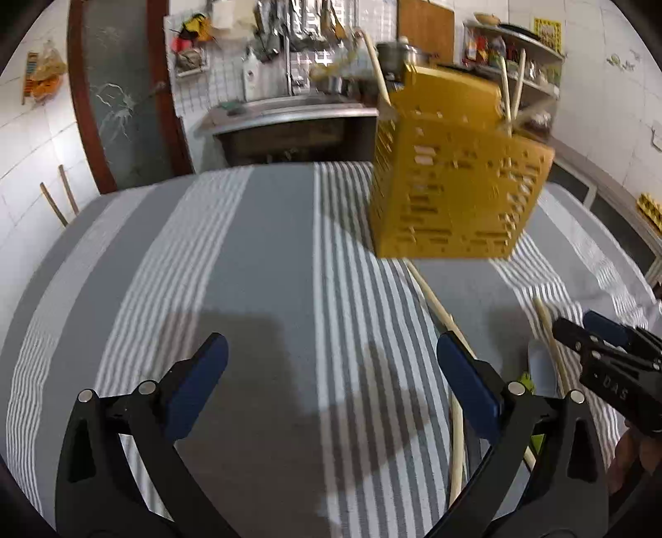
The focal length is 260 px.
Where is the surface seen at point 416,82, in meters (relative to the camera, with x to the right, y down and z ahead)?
(0.075, -0.159, 0.174)

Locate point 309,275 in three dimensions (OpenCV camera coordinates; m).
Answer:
(-0.017, 0.010, 0.206)

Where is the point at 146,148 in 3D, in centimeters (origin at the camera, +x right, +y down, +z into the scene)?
(-100.6, -62.7, 101.9)

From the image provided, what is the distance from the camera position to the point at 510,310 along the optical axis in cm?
17.5

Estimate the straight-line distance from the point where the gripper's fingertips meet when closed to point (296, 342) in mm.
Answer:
44

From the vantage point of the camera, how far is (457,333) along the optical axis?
0.539 ft

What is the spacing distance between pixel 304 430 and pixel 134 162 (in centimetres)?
157.1

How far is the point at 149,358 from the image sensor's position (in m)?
0.144

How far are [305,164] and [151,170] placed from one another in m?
1.298

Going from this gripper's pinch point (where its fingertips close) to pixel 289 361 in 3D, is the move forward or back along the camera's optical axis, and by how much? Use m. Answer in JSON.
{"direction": "forward", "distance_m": 0.024}

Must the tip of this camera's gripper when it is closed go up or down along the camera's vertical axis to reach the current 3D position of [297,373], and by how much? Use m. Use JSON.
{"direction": "down", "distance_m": 0.034}

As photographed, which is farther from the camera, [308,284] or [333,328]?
[308,284]

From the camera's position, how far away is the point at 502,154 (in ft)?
0.485

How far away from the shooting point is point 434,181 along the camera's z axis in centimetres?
17.0

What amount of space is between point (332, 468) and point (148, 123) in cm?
152.2

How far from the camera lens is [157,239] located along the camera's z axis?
236 mm

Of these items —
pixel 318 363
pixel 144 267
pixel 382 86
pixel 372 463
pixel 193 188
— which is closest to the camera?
pixel 372 463

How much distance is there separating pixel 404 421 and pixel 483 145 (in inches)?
7.52

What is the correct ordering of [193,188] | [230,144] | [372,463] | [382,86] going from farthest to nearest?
[230,144] → [193,188] → [382,86] → [372,463]

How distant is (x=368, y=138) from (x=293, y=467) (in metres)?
0.968

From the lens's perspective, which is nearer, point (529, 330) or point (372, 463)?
point (372, 463)

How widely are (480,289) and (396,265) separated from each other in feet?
0.258

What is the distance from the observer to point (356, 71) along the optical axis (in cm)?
106.9

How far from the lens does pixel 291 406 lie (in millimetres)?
133

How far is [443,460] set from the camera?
0.104 m

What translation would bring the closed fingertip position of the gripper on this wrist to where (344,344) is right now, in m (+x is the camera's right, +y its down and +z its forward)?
(0.010, 0.019, 0.034)

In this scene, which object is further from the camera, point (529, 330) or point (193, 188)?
point (193, 188)
